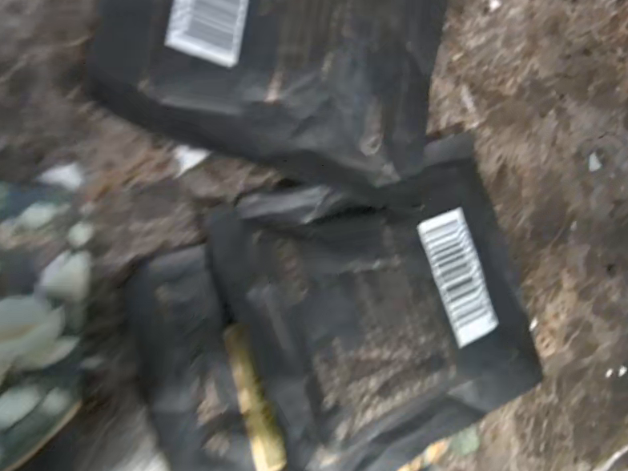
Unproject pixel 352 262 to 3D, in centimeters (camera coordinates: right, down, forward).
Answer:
(1.1, 0.7, 15.3)

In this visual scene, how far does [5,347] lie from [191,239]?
0.045 m

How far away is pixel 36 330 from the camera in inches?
4.50

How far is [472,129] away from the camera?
172mm

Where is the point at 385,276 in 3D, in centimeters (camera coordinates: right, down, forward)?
(2.1, 1.1, 15.5)

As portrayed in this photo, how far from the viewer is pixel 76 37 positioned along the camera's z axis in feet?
0.409

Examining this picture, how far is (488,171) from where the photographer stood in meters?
0.175

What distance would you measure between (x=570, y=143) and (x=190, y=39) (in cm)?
13.6

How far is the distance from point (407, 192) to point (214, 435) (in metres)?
0.083

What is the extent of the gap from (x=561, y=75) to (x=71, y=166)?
0.521 ft

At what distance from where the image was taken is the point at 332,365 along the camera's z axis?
145 mm

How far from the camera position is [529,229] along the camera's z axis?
184 millimetres

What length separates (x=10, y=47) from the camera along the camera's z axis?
0.120 m

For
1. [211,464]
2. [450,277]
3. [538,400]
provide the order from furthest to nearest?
[538,400] → [450,277] → [211,464]

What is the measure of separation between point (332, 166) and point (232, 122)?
2.9 cm

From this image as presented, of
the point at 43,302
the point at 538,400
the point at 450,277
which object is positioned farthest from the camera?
the point at 538,400

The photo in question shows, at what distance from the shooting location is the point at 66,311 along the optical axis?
0.117m

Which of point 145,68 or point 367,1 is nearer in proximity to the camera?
point 145,68

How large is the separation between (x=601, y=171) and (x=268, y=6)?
136 millimetres

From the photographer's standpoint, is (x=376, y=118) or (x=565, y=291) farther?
(x=565, y=291)

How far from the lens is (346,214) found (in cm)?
15.3

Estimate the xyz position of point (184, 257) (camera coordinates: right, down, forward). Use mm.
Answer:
(-32, 5, 136)
